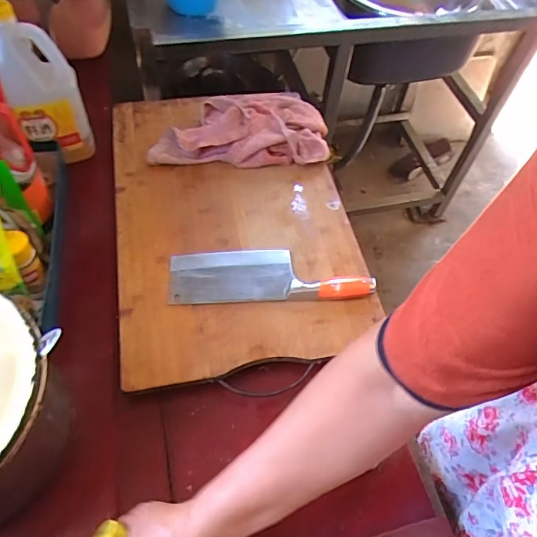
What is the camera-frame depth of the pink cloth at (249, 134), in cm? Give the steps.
Edge pixels: (147, 153), (327, 143)
True size across the line of sight ≈ 32.7 cm
Size in pixels = sqrt((327 - 147)^2 + (153 - 143)^2) = 180 px
Focal length ≈ 450 px
Distance = focal length * true size / size in pixels = 450 * 32.7 / 180 = 81.8 cm
